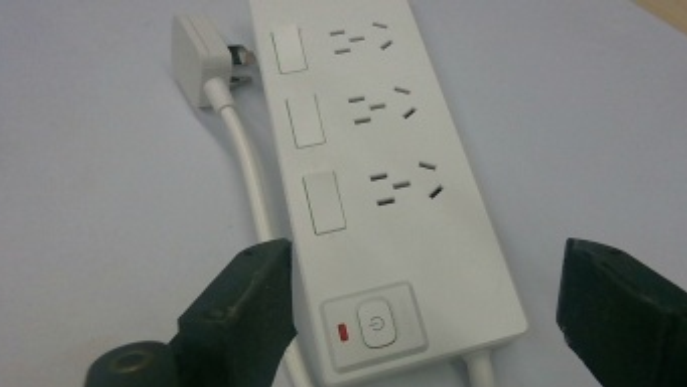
Distance of the power strip located at [411, 297] relative to the rectangular switch located at [319, 182]?
Answer: ~7 centimeters
distance from camera to the rectangular switch located at [319, 182]?
Answer: ~20 centimeters
